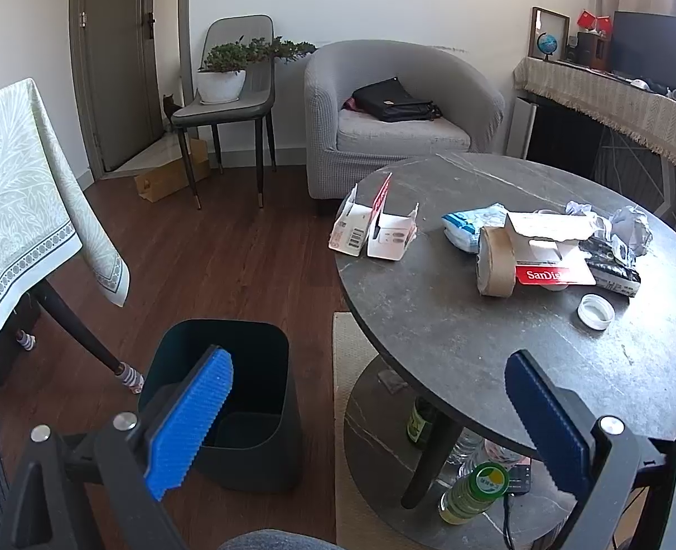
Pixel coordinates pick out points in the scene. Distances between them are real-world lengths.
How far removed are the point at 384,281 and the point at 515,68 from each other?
5.860 ft

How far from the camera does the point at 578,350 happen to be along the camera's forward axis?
18.8cm

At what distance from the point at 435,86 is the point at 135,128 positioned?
7.019 ft

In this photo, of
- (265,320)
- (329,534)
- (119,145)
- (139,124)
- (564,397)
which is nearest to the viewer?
(564,397)

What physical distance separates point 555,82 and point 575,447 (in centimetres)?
165.2

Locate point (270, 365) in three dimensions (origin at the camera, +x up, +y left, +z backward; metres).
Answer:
(-0.164, 0.124, -0.599)

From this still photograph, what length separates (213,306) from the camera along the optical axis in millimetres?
958

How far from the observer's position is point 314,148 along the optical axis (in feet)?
3.61

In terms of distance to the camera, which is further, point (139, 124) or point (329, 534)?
point (139, 124)

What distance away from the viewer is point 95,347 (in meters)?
0.59

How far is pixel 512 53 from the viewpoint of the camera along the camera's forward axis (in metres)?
1.32

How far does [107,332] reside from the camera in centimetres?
86.1

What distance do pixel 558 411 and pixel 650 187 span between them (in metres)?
1.69

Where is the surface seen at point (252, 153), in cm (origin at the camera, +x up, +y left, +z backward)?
(64.6, 46.7, -172.7)

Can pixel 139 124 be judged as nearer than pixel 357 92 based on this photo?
No

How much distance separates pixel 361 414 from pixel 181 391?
1.742ft

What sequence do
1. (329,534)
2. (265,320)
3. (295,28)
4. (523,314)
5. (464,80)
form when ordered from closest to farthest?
(523,314), (329,534), (265,320), (464,80), (295,28)

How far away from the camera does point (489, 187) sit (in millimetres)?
384

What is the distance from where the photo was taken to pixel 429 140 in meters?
1.07

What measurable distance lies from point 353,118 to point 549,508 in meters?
1.32

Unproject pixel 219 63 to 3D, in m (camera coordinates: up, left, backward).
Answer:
(0.788, 0.470, -1.067)

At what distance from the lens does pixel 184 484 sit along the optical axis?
55.4 cm

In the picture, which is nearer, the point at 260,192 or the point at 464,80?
the point at 464,80
